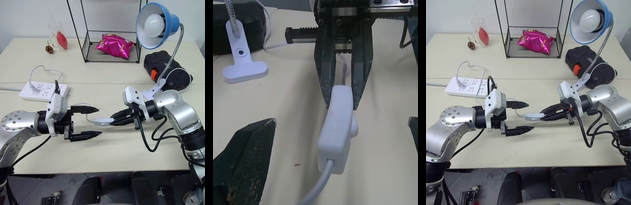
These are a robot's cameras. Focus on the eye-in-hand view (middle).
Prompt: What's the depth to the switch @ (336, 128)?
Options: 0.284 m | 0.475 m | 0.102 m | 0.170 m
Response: 0.102 m

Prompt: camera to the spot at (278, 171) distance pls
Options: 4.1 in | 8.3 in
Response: 8.3 in

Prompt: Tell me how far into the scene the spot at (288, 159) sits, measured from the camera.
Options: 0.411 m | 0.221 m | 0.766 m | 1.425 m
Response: 0.221 m

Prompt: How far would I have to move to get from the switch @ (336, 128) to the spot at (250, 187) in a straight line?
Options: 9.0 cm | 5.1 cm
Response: 5.1 cm

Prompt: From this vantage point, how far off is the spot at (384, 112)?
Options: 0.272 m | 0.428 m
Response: 0.272 m

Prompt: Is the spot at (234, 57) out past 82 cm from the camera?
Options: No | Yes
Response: No

